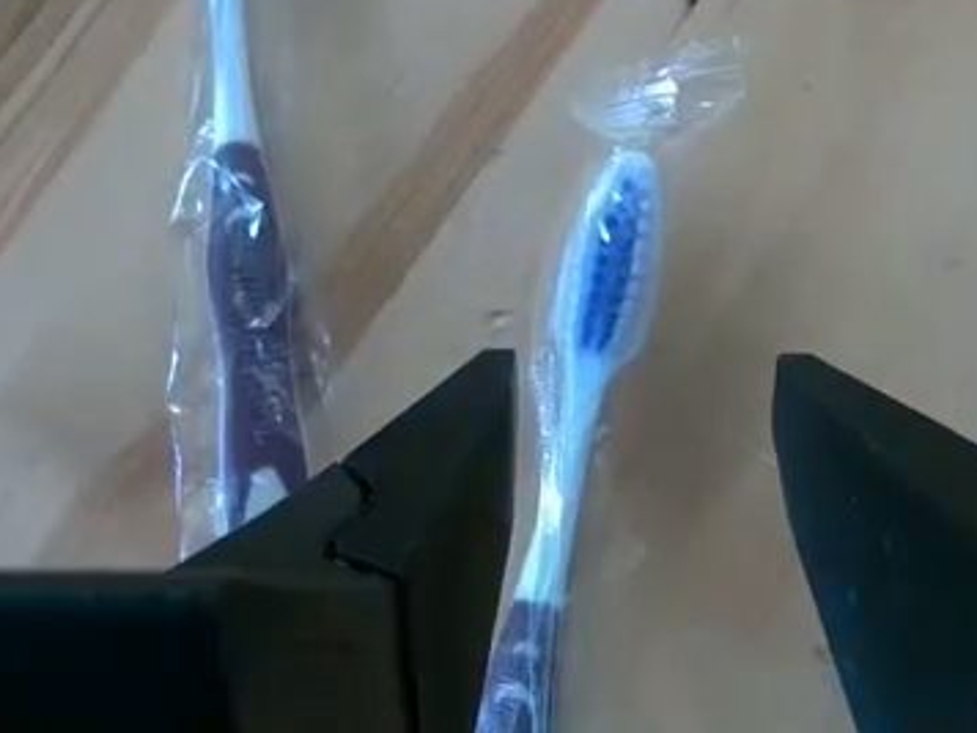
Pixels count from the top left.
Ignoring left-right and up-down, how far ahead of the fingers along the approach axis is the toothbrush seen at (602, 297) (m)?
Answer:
0.013 m in the pointing direction.
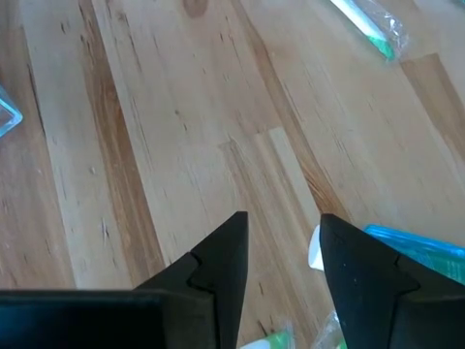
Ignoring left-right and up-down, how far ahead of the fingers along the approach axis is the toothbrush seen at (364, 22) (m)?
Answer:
0.141 m in the pointing direction.
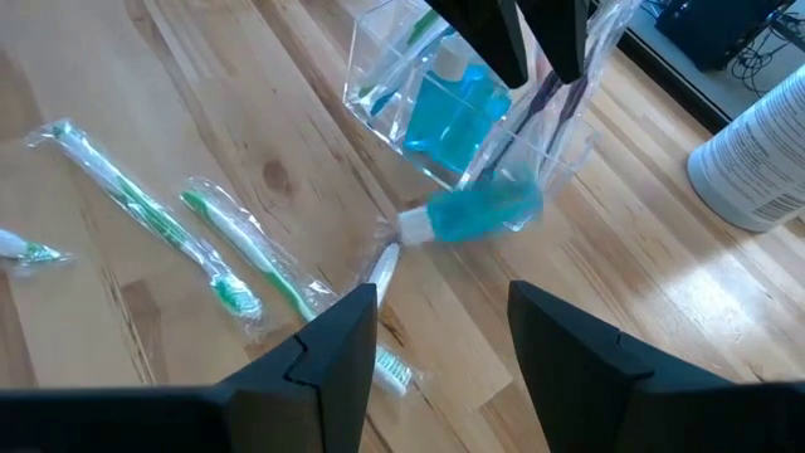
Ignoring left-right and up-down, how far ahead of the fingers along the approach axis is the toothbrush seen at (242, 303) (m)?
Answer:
0.107 m in the pointing direction.
